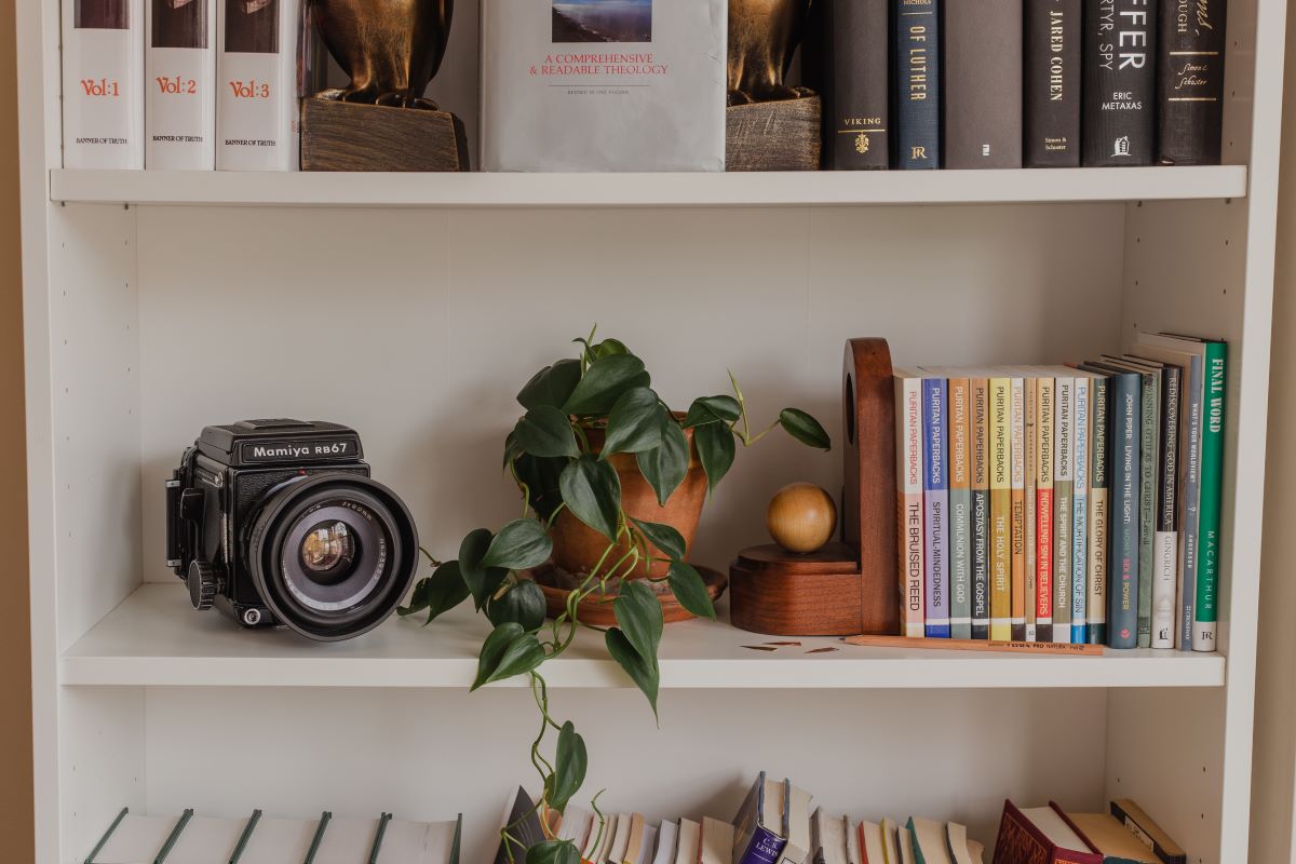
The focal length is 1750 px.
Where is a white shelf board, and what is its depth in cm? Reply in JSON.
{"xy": [630, 184], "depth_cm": 106.8}
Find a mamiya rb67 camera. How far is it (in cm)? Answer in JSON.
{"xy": [287, 528], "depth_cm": 109.8}
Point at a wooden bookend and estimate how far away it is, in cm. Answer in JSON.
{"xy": [864, 530], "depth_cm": 115.9}
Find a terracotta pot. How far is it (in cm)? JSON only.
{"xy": [636, 505], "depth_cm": 116.7}
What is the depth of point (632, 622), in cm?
108.5
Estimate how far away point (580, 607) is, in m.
1.153
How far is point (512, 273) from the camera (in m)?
1.277
